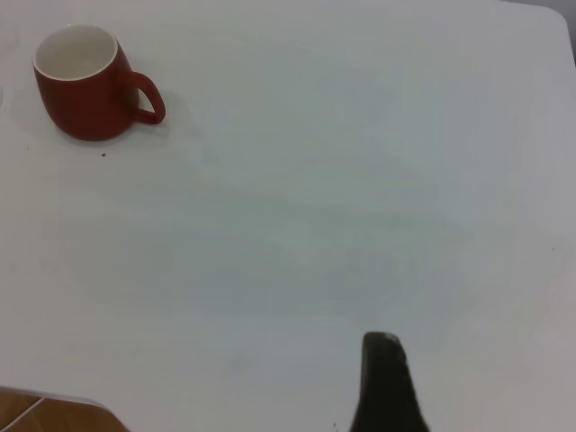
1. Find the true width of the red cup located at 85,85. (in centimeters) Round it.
9
